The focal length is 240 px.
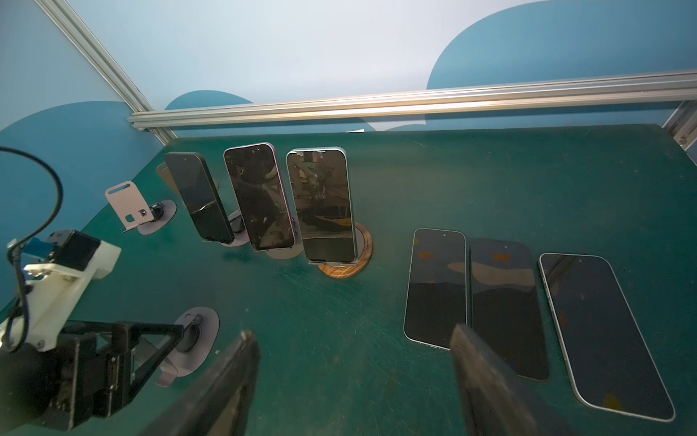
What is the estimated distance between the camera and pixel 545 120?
1.527 ft

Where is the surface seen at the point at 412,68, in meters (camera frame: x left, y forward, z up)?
(-0.118, 0.469, 0.235)

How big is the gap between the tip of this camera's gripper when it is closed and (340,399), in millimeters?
235

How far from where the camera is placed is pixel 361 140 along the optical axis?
55.8cm

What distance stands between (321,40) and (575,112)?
0.488 meters

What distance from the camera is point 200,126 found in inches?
27.32

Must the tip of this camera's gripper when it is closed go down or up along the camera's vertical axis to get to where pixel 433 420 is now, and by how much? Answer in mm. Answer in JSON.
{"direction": "down", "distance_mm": 156}

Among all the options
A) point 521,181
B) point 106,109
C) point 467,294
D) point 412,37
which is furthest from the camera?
point 106,109

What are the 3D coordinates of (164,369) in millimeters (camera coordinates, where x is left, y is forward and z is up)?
(232, 305, -198)

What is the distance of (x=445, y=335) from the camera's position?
284 mm

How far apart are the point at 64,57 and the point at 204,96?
288 millimetres

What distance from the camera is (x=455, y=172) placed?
1.443 ft

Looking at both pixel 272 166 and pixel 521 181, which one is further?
pixel 521 181

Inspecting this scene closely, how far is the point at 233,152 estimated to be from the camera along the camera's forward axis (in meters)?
0.325

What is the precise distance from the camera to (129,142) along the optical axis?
67.7 centimetres

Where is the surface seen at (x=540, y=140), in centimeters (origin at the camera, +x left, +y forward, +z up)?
(-34.5, 44.6, 10.1)

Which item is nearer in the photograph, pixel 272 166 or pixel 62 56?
pixel 272 166

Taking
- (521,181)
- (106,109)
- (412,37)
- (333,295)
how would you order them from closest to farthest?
(333,295), (521,181), (412,37), (106,109)

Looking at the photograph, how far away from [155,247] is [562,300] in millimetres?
657

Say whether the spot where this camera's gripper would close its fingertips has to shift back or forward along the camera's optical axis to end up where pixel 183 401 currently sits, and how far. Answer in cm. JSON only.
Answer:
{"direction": "back", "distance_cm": 3.2}

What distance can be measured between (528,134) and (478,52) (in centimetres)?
17.1

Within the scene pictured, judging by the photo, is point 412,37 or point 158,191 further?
point 158,191

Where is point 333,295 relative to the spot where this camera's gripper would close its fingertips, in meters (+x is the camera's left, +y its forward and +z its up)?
(0.023, 0.251, -0.076)

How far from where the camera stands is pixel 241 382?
82 mm

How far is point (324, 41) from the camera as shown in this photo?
475 millimetres

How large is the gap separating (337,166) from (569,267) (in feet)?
1.007

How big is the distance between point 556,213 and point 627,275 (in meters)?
0.096
